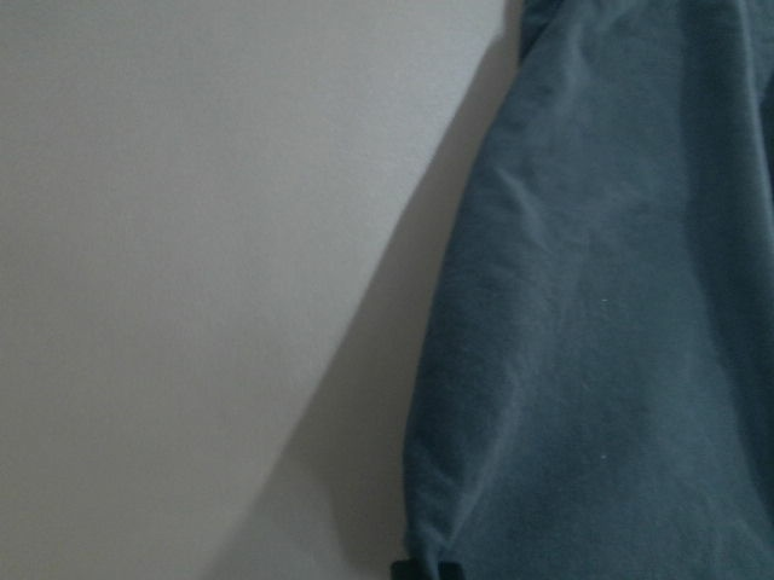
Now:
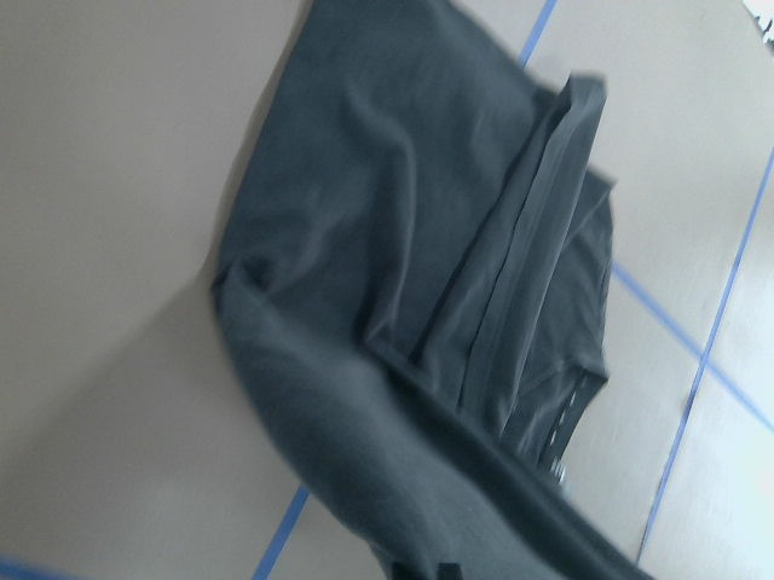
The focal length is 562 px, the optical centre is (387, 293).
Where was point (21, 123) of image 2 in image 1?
[218, 40]
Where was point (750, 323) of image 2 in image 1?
out of view
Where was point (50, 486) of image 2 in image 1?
out of view
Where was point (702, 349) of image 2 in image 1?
out of view
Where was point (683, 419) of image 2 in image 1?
out of view
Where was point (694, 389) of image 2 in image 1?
out of view
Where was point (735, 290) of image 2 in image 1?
out of view
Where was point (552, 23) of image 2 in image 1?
out of view
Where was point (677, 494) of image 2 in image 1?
out of view
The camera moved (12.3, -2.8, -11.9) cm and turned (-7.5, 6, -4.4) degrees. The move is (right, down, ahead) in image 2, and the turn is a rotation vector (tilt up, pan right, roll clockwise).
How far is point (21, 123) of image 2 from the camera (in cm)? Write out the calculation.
Match in image 1: (218, 40)
Lens distortion: small
Without the rotation = (218, 40) rotated by (7.5, -6, 4.4) degrees = (161, -83)
Parallax in y = -83 − 123 = -206 px
Pixels from centre = -83 − 293 = -376 px
Depth = (focal length × move down − pixels from centre × move ahead) ÷ parallax = (562 × (-2.8) − (-376) × (-11.9)) ÷ (-206) = (-1573.6 − 4474.4) ÷ (-206) = -6048 ÷ (-206) = 29.4 cm
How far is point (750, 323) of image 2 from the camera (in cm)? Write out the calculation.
Match in image 1: out of view, so can't triangulate
Depth by eye ≈ 70.0 cm
